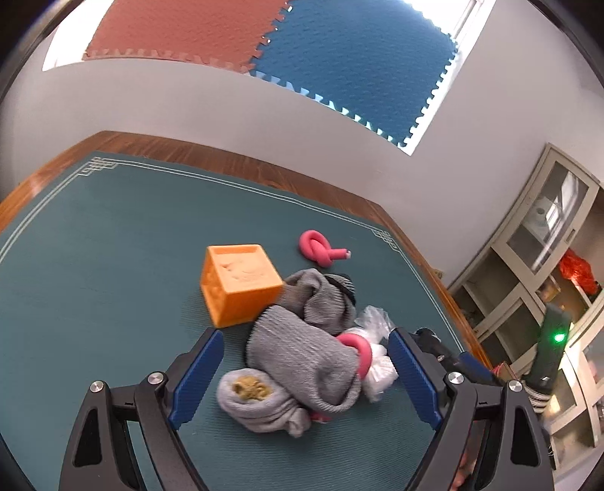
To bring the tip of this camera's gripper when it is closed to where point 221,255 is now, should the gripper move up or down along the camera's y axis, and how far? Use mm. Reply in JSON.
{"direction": "up", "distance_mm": 44}

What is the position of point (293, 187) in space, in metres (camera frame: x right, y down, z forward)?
(-0.027, -0.190, 0.545)

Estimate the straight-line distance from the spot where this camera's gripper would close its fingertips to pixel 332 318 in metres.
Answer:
0.08

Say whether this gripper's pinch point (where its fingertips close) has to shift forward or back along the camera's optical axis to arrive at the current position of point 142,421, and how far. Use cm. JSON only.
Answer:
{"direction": "back", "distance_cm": 8.5}

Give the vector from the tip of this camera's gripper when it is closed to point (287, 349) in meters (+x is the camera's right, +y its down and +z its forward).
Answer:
(-0.012, 0.021, 0.016)

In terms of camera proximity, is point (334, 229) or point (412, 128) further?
point (412, 128)

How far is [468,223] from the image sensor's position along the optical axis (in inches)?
39.04

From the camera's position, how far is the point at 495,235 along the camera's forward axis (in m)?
1.09

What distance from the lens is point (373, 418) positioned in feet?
0.62

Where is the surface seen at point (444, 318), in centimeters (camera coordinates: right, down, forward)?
(28.0, 10.7, 39.8)

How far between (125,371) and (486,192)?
1.37 metres

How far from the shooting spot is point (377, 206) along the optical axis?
0.77 meters

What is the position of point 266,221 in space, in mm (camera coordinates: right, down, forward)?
(-62, -70, 368)

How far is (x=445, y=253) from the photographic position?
1118 millimetres

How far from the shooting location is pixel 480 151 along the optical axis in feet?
2.31

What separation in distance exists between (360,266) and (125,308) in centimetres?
34.9

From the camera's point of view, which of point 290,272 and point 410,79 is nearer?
point 290,272

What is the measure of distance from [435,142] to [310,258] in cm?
72.2

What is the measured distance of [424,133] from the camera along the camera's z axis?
641mm

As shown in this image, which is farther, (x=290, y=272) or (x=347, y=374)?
(x=290, y=272)

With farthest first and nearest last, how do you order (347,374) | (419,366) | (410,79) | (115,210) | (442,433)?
(410,79)
(115,210)
(347,374)
(419,366)
(442,433)

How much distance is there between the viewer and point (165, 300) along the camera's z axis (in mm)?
190

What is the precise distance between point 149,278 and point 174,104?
535 mm

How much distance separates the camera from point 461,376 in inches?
2.62

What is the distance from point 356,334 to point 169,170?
0.42 metres

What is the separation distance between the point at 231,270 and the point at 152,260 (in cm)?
10.8

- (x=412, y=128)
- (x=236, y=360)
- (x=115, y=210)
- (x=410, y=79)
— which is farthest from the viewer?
(x=412, y=128)
